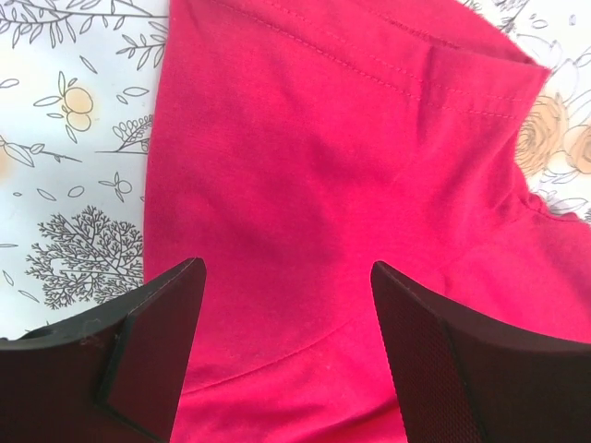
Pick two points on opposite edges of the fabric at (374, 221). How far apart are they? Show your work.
Real size ≈ 20.8 cm
Edge pixels: (145, 221), (580, 221)
Apparent size = 580 − 145 = 435 px
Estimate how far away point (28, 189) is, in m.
0.148
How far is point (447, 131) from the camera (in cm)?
15.6
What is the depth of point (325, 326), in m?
0.187
